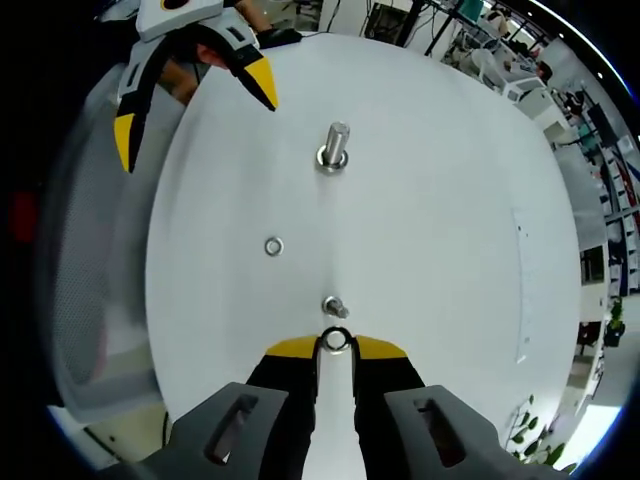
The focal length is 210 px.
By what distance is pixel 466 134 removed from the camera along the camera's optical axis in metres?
0.297

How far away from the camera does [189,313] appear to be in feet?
0.612

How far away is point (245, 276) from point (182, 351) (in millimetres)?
123

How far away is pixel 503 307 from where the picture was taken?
9.54 inches

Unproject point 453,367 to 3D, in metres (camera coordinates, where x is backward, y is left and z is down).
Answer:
(-0.214, -0.170, 0.166)

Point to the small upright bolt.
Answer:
[335, 307]

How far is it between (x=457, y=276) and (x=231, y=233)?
10.90 inches

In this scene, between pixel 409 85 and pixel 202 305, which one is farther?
pixel 409 85

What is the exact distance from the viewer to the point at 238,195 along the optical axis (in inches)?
8.57

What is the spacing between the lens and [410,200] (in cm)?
24.6

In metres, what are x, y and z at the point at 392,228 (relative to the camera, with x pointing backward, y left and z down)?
(-0.235, -0.074, -0.018)

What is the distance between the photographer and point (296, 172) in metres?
0.231

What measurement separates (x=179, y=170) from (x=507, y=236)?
50.8 cm

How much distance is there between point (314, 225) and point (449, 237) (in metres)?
0.175

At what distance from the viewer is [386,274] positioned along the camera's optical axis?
224 millimetres

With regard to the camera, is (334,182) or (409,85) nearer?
(334,182)

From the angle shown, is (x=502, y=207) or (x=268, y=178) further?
(x=502, y=207)

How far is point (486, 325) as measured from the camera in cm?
23.2
